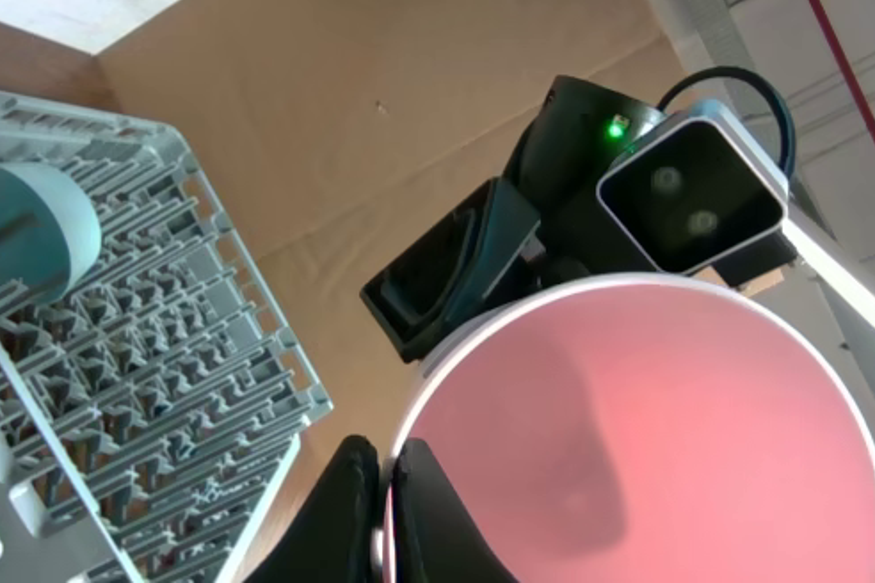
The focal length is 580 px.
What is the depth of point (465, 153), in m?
0.872
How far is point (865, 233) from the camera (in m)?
3.139
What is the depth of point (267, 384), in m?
0.776
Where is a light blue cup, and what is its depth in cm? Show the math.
Location: (22, 198)
Edges: (1, 164), (63, 293)
Span in the image = √((63 - 1)² + (293 - 164)²) = 143 px
True span ≈ 10.5 cm
Depth = focal length × true span / span in the image = 580 × 10.5 / 143 = 42.6 cm
